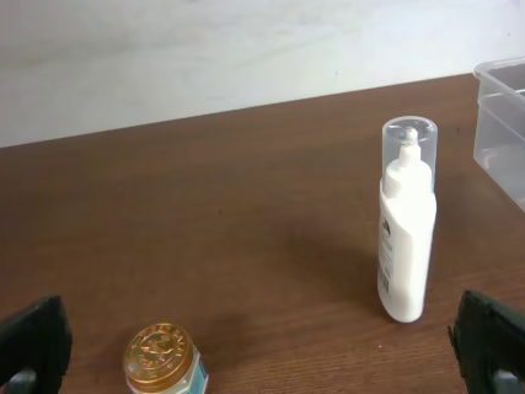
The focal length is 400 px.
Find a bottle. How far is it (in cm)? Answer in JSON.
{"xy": [407, 201], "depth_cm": 22.5}
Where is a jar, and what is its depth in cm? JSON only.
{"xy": [161, 358], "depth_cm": 22.0}
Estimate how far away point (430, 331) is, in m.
0.268
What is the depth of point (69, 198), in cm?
47.5
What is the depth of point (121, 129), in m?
0.624
